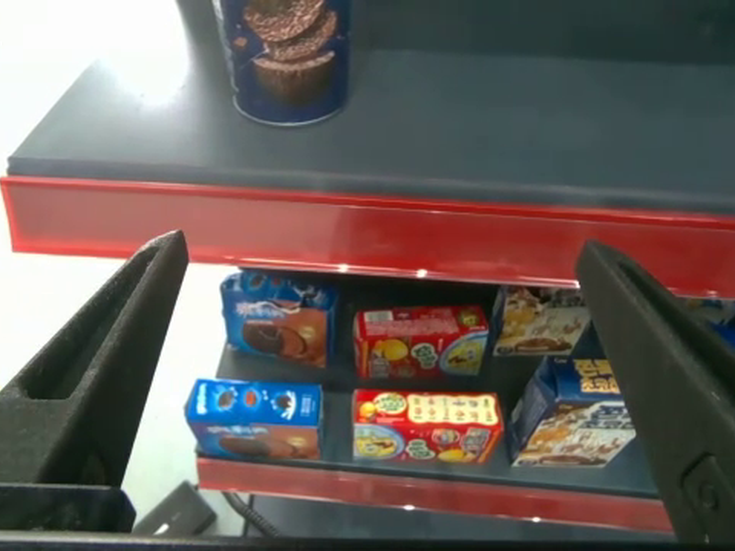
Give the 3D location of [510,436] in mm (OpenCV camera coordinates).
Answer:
(141, 160, 500)

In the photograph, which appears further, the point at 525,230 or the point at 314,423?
the point at 314,423

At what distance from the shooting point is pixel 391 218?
0.22 metres

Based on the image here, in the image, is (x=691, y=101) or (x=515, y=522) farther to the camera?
(x=515, y=522)

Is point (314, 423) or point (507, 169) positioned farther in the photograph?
point (314, 423)

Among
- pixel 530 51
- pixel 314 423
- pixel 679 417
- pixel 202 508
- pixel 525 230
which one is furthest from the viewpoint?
pixel 202 508

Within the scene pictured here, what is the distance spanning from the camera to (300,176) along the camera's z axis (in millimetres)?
222

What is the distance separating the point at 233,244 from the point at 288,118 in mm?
67

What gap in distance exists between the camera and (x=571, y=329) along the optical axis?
555mm

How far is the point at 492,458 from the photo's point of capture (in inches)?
19.39

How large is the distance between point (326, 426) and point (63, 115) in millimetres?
359

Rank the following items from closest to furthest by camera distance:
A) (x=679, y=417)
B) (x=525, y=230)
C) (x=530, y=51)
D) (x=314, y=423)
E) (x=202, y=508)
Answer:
(x=679, y=417)
(x=525, y=230)
(x=530, y=51)
(x=314, y=423)
(x=202, y=508)

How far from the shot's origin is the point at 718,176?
23.3cm

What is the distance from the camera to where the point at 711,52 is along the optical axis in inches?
12.44

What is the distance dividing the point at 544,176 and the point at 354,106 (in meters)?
0.10

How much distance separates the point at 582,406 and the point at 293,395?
9.64 inches

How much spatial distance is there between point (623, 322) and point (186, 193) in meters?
0.18

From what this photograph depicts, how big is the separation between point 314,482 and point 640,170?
39.9cm

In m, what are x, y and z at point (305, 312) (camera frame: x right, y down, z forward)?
(-0.064, 0.038, 0.510)

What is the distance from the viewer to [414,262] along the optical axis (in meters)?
0.23

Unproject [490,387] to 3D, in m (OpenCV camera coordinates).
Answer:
(0.131, 0.121, 0.543)

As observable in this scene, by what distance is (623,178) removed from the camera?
0.23 meters

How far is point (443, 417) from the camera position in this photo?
448mm
